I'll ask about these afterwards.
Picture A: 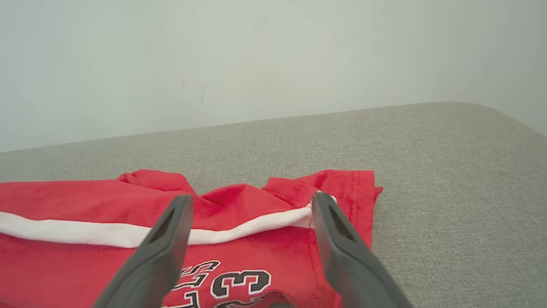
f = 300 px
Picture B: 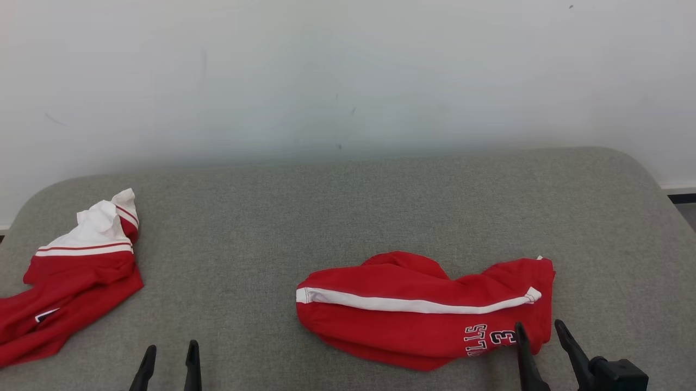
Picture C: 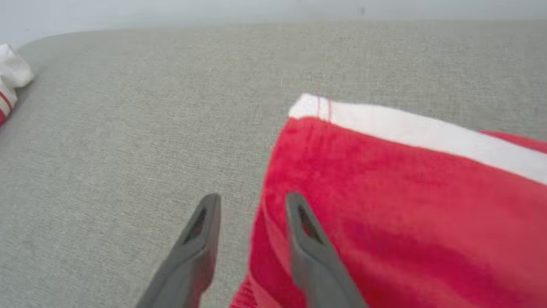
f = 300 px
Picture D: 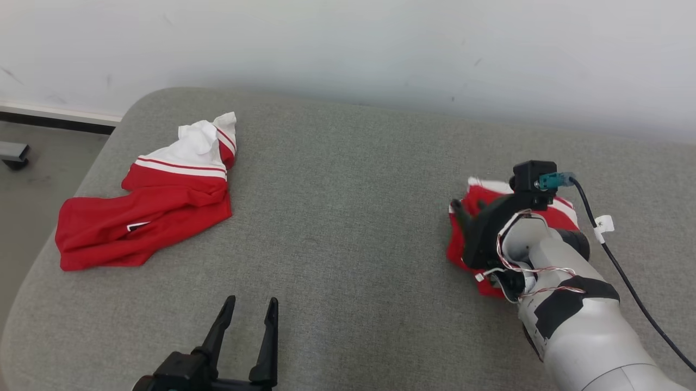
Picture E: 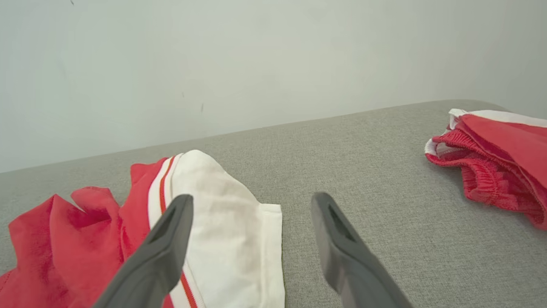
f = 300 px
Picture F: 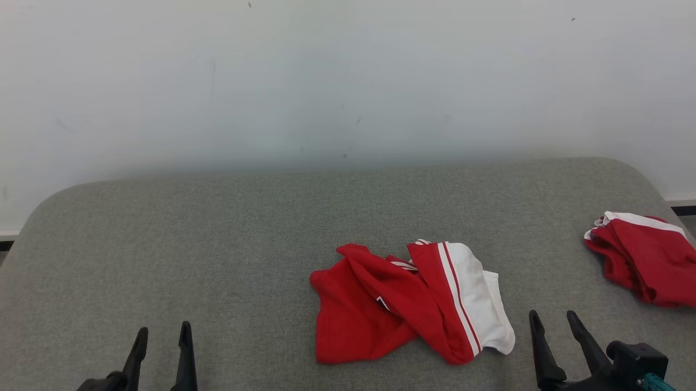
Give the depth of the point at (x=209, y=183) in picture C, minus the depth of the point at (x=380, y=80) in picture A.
-45.4 cm

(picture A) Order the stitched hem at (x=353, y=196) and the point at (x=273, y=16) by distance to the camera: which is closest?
the stitched hem at (x=353, y=196)

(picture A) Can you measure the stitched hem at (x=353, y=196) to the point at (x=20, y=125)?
81.4 cm

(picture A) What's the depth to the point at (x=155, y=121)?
68.4 cm

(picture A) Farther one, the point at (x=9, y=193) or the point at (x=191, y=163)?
the point at (x=191, y=163)

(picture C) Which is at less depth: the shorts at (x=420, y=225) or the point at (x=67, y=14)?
the shorts at (x=420, y=225)

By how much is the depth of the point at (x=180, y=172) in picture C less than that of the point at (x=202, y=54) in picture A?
41.9 cm

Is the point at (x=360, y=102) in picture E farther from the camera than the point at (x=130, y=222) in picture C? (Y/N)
Y

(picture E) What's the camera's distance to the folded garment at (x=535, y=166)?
22.3 cm

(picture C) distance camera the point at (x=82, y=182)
22.6 cm

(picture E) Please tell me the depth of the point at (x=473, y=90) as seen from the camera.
64.8 cm

